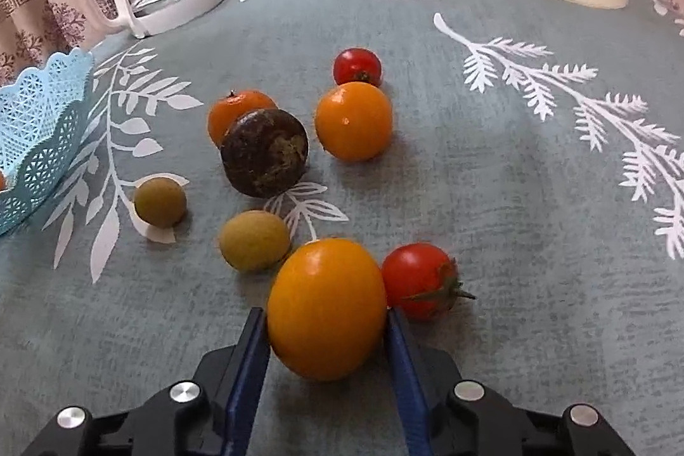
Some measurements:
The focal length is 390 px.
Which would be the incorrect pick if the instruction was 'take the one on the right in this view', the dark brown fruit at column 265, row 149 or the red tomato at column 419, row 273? The dark brown fruit.
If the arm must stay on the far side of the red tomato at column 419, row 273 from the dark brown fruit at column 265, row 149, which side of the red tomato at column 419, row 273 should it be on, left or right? Right.
